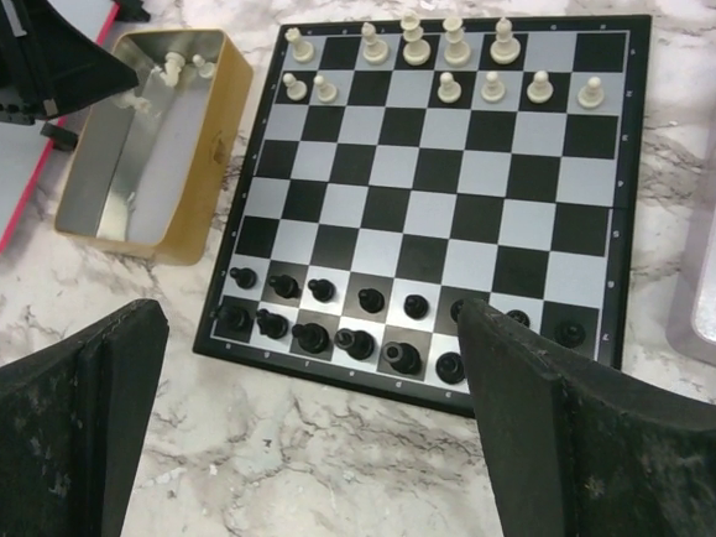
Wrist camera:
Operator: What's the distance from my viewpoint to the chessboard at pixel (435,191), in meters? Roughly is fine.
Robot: 0.37 m
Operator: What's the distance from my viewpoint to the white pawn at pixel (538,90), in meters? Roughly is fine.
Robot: 0.36 m
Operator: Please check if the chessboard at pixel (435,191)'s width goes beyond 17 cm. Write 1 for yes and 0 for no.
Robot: 1
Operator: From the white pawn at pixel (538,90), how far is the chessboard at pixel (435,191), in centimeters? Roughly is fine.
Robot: 10 cm
